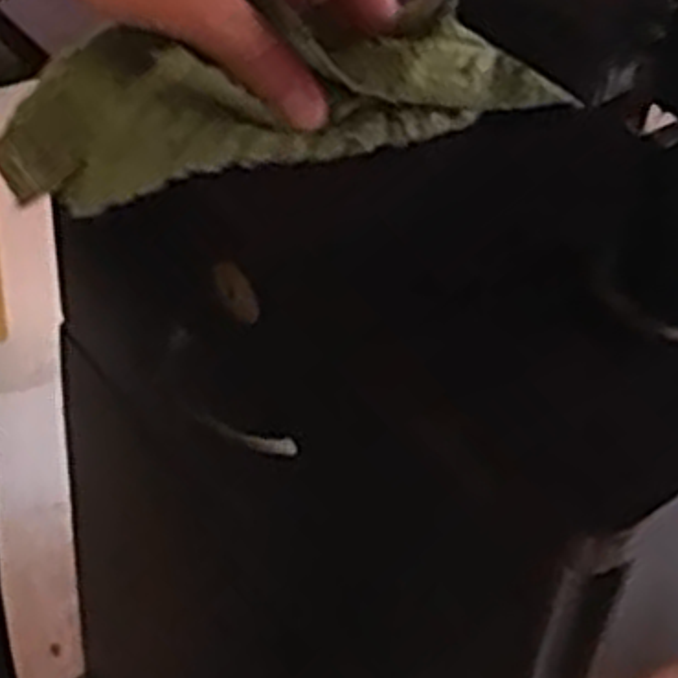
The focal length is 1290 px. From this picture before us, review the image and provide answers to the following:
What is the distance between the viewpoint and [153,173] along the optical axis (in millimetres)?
412

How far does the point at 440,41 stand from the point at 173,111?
91 mm

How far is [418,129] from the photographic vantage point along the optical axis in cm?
42.7

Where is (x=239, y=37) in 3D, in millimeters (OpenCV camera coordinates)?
(-32, -98, 413)

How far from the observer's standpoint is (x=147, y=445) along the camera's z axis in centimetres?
60.7

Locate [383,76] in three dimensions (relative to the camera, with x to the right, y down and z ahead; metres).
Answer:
(0.014, -0.086, 0.421)

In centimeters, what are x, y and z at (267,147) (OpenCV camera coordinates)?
(-2.3, -6.2, 41.5)

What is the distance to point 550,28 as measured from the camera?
0.877ft

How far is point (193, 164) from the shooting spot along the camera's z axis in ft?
1.35

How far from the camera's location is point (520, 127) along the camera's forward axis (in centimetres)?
52.1

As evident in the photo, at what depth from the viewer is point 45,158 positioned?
1.450ft

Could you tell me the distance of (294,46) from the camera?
16.62 inches

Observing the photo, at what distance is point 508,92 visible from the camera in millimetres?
443
